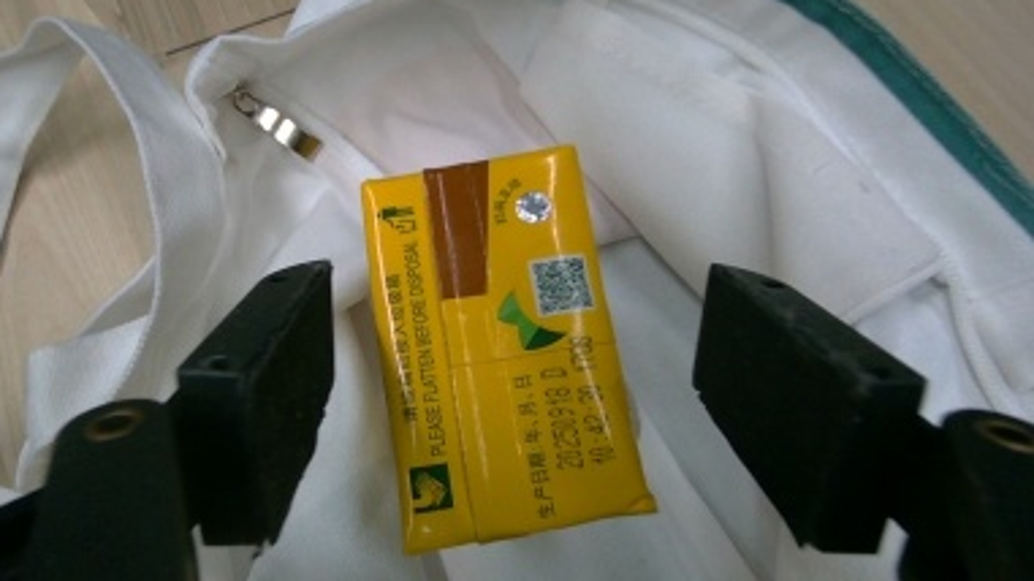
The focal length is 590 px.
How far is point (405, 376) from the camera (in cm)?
9.8
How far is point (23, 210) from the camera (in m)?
0.216
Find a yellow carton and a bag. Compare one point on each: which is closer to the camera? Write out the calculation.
Yellow carton: at (517, 454), depth ≈ 9.4 cm
Bag: at (788, 161), depth ≈ 17.6 cm
Depths: 9.4 < 17.6
Closer to the camera: yellow carton
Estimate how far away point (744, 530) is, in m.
0.191
